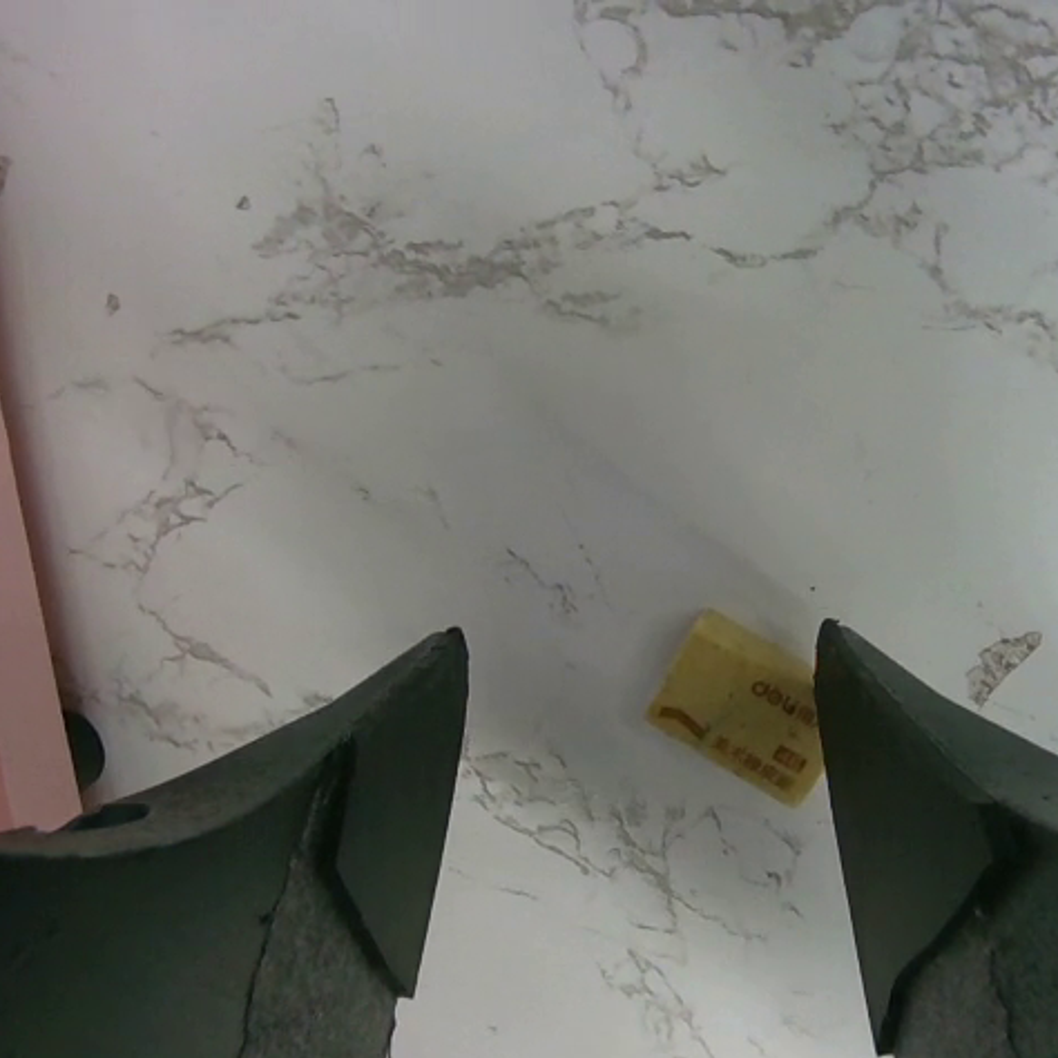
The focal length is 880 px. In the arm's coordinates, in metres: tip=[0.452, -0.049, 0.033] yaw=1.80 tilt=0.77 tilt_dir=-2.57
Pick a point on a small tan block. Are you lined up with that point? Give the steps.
Small tan block: pixel (737, 697)
Spot straight below the gripper: (670, 622)
Gap right in the image: about 0.015 m
Gap up in the image: about -0.010 m
Image right, in the arm's axes = (cos(yaw), sin(yaw)) = (cos(1.80), sin(1.80)) = (-0.227, 0.974)
Image up, in the arm's axes = (-sin(yaw), cos(yaw)) = (-0.974, -0.227)
Move = gap right * image right + gap up * image up = 0.015 * (-0.227, 0.974) + (-0.010) * (-0.974, -0.227) = (0.006, 0.017) m
Goal = tip + move = (0.452, -0.049) + (0.006, 0.017) = (0.458, -0.032) m
Distance to move = sqrt(0.006^2 + 0.017^2) = 0.018 m
Lined up (within 0.02 m)? 0.018 < 0.02, so yes
